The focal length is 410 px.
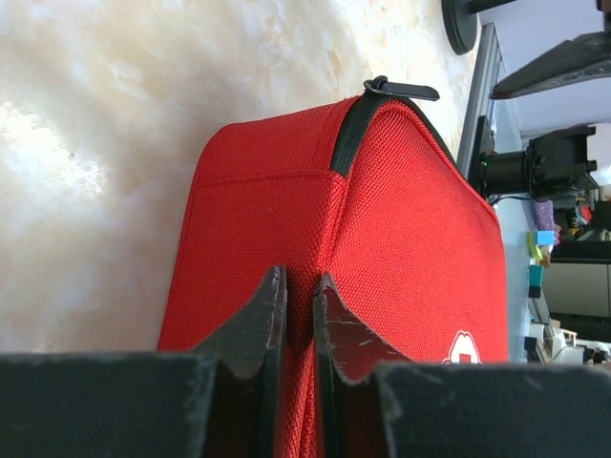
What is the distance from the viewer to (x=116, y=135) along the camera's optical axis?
0.173 meters

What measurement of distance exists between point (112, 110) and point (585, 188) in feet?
1.866

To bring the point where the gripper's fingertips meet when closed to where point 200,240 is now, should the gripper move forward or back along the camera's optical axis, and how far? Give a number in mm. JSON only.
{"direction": "forward", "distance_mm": 36}

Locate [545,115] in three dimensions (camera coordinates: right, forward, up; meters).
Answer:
(0.496, 0.855, 0.234)

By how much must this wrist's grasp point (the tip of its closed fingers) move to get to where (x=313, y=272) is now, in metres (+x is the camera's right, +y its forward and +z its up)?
(0.005, -0.009, 0.005)

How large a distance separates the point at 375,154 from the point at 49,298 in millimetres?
137

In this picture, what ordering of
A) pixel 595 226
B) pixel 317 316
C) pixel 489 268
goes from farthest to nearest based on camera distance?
pixel 595 226, pixel 489 268, pixel 317 316

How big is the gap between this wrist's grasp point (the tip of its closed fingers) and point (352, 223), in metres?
0.029

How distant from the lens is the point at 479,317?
0.766 ft

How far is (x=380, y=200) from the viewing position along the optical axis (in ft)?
0.548

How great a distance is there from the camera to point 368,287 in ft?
0.521

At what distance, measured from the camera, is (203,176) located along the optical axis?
0.198m

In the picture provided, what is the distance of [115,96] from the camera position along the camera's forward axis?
0.173 meters

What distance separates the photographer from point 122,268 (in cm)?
17.4

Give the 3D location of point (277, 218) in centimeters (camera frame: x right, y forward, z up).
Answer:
(-1.1, 15.8, 0.4)

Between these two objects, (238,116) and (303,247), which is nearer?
(303,247)

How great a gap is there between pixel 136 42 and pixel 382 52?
26.2 centimetres

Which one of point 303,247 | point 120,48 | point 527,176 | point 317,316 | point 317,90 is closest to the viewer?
point 317,316

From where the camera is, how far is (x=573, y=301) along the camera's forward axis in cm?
433.6

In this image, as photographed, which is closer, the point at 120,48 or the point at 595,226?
the point at 120,48

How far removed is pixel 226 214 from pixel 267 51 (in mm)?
127

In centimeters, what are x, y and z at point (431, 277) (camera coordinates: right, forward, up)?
(5.9, 19.4, -2.3)

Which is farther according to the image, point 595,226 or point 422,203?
point 595,226

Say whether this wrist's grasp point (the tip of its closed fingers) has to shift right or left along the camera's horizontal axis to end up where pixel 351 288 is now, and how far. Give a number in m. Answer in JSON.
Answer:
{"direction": "right", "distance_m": 0.019}

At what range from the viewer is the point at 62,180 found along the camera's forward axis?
0.509ft

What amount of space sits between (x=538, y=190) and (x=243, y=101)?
0.479 metres

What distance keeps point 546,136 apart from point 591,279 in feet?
14.806
